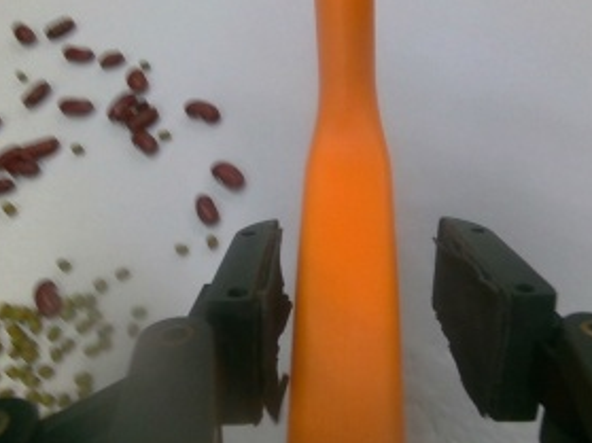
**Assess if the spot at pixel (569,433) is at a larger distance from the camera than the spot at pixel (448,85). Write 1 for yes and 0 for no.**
0

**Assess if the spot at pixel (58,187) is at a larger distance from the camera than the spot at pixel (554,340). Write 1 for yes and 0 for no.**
1

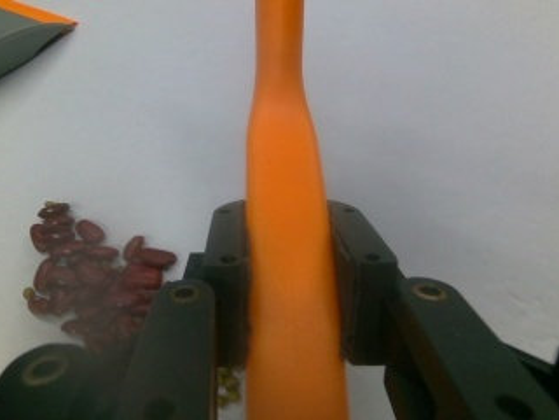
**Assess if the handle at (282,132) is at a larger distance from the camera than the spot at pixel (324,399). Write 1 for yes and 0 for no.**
1

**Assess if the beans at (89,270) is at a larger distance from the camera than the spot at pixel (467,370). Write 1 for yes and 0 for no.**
1

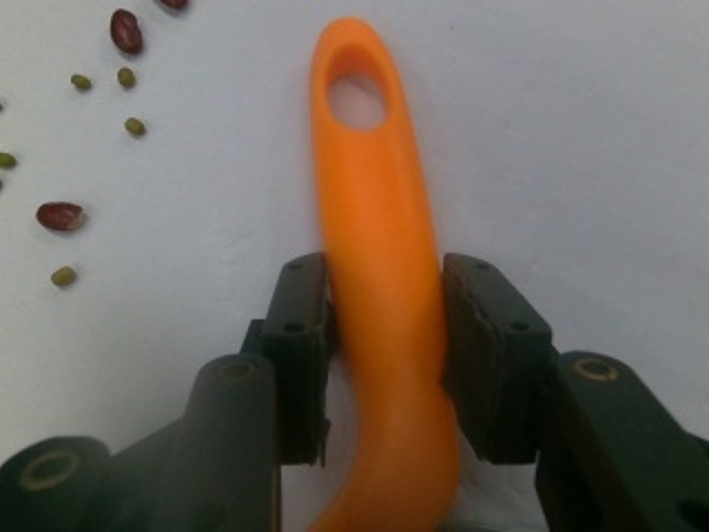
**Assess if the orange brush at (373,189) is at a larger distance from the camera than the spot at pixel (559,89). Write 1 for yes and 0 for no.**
0

